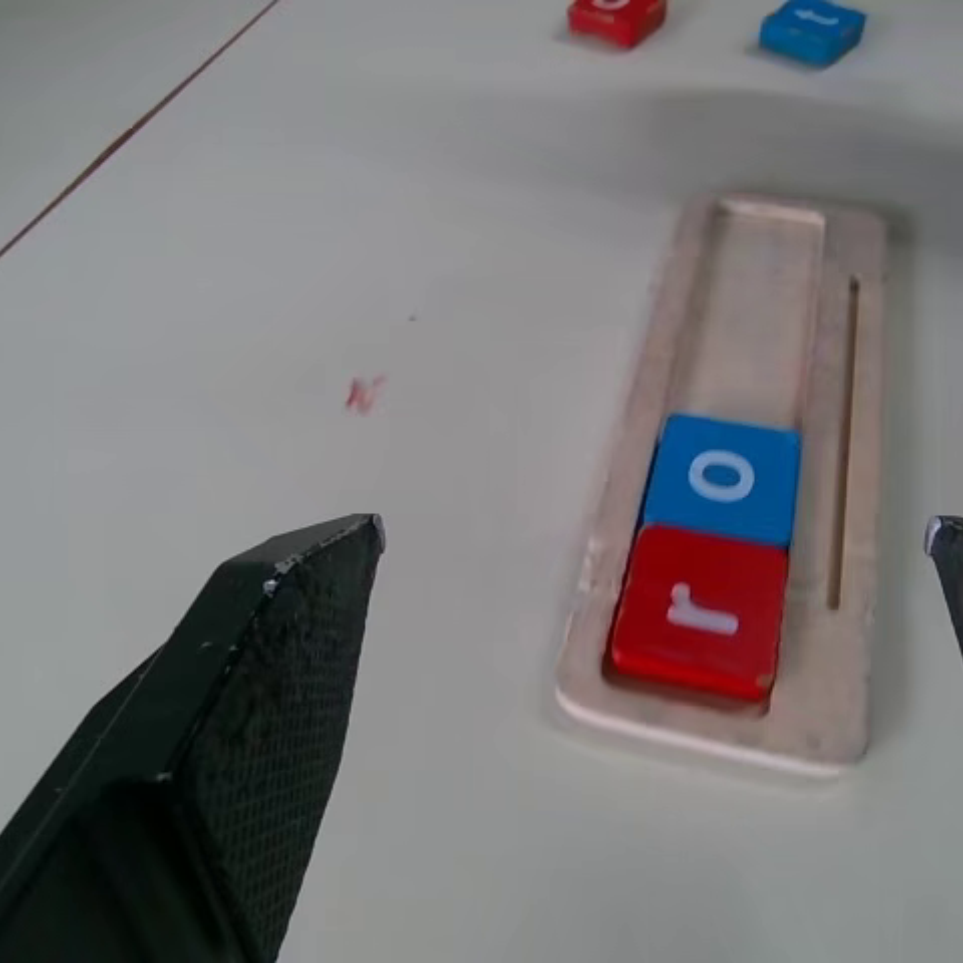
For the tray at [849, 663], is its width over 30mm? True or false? True
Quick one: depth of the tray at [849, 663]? 15.5cm
